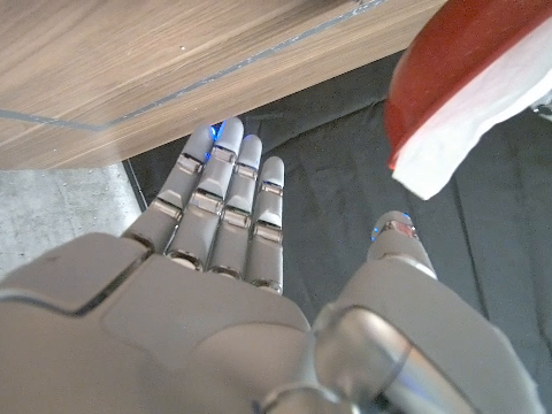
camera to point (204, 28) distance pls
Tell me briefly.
Close to 254 mm.
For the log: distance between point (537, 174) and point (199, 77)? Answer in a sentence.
The distance is about 671 mm.
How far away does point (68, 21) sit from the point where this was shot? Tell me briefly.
Estimated at 179 mm.
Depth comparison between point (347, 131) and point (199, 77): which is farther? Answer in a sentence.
I think point (347, 131).
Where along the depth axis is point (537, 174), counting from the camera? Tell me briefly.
About 578 mm from the camera.
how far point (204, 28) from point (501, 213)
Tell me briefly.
665 mm
